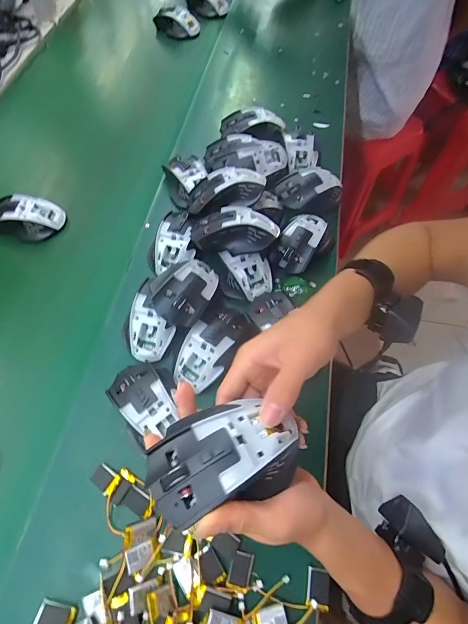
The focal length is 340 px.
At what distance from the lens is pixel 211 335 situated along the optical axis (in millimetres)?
407

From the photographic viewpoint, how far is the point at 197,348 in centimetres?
40.5

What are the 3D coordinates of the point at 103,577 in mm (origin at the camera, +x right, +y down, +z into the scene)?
(-125, 254, 327)

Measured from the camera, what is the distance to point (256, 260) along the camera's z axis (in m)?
0.459

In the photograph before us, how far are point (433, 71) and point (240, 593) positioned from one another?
1.180 meters

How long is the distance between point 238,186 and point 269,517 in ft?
1.300

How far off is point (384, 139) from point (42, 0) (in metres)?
1.002

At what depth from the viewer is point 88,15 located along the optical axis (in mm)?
1174

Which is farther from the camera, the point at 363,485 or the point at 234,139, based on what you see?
the point at 234,139

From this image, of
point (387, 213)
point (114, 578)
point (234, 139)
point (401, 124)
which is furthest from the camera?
point (387, 213)

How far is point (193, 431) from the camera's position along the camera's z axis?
0.246 meters

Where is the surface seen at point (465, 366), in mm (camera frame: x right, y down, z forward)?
(243, 58, 360)

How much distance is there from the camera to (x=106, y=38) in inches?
50.52

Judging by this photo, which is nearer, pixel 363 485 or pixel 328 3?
pixel 363 485

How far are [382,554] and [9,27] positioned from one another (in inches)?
48.98

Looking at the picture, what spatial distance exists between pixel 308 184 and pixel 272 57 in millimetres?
487

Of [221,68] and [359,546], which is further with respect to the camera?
[221,68]

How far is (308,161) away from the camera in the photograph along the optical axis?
1.901 ft

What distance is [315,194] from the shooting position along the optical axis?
510 mm

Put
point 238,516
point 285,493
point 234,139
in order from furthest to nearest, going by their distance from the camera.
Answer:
point 234,139
point 285,493
point 238,516

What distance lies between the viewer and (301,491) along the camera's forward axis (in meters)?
0.252

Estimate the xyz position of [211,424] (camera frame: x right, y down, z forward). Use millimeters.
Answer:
(-16, 81, 247)

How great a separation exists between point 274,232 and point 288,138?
224 millimetres
